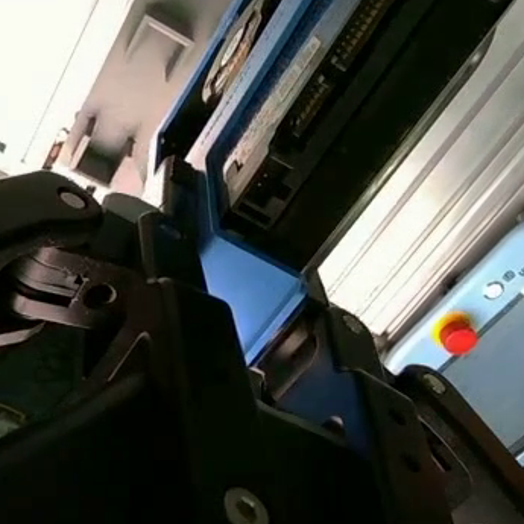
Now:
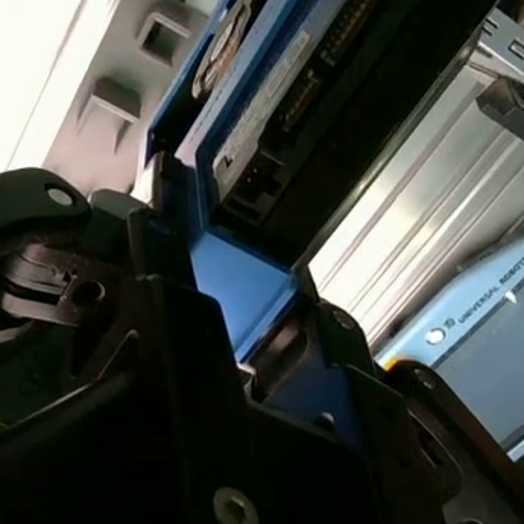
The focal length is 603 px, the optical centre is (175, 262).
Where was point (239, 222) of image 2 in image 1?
moved
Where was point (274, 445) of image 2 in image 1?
on the gripper
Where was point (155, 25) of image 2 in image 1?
out of view
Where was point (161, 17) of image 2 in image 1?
out of view
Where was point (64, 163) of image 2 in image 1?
[109, 98]
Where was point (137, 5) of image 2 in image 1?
out of view
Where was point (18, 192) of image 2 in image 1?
on the gripper
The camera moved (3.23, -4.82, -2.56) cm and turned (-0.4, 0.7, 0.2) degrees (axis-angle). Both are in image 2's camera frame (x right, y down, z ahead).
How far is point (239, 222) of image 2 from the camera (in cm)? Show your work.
Same point in image 1: it moved, so can't triangulate
Depth ≈ 13.5 cm
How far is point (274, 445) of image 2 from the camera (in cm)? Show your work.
Same point in image 1: it moves with the camera, so can't triangulate
Depth ≈ 8.4 cm
